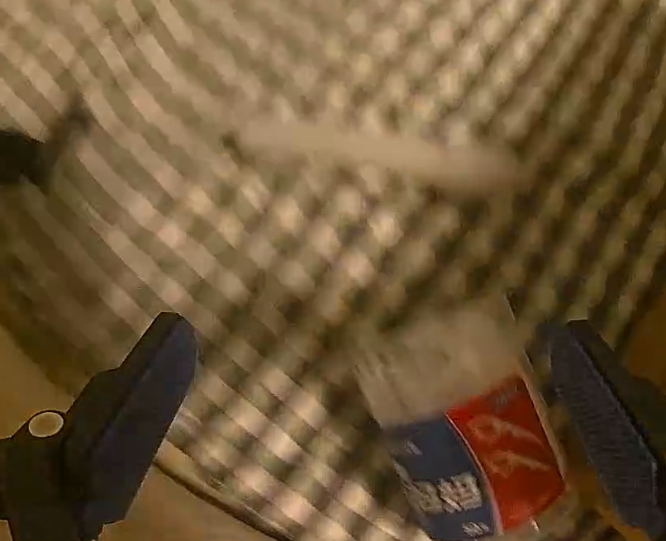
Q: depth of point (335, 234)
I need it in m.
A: around 0.19 metres
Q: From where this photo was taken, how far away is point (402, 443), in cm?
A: around 15 centimetres
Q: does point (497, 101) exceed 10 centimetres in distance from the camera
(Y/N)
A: Y
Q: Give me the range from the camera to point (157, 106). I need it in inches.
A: around 8 inches
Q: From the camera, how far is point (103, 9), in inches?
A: around 8 inches
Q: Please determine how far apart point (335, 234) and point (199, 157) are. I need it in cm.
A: around 6 centimetres
